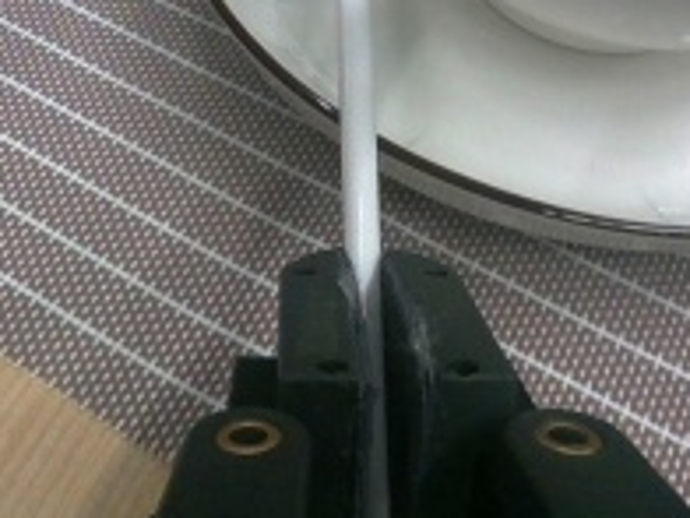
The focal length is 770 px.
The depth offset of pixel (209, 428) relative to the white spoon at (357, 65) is -3.6 cm.
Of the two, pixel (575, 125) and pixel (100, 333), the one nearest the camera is pixel (100, 333).
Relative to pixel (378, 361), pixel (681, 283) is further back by 5.5 cm.
